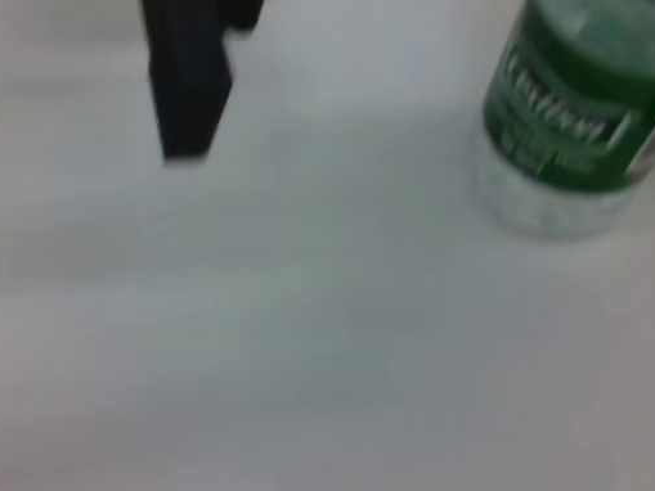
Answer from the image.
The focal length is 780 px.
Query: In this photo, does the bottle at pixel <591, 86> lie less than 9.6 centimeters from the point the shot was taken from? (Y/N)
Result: N.
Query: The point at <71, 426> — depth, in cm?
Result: 22.5 centimeters.
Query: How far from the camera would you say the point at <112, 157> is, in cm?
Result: 27.2 centimeters.
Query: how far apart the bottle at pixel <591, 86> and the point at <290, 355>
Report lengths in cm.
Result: 11.7 centimeters.
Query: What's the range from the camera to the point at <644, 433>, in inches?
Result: 9.5 inches.
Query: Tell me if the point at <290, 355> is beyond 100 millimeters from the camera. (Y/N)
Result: Y.
